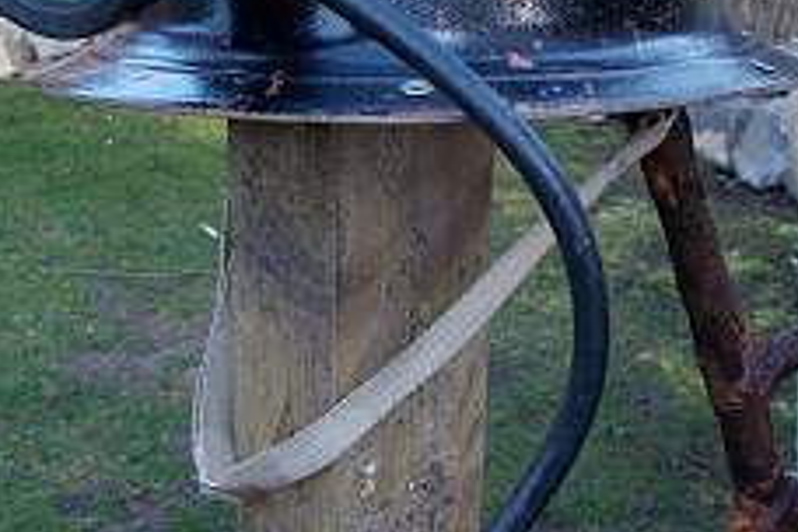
If you measured straight from the helmet brim at pixel (x=411, y=99) to the leather chin strap at pixel (x=386, y=376) with a ruler, what would you get? [metres] No need to be exact.

0.12 m.

How far is pixel (x=670, y=152) located from pixel (x=295, y=386)? [metres] No need to be exact.

0.18 m.

Q: distance between pixel (x=383, y=190) and pixel (x=288, y=33)? [metres] No need to be exact.

0.09 m.

the depth at the leather chin strap at pixel (x=386, y=376)? [metres] No need to be exact.

0.72 m.

What is the depth value of the helmet brim at pixel (x=411, y=99)? [metres] No need to be exact.

0.66 m.

Report the depth value at pixel (x=288, y=33). [metres] No need to be exact.

0.68 m.

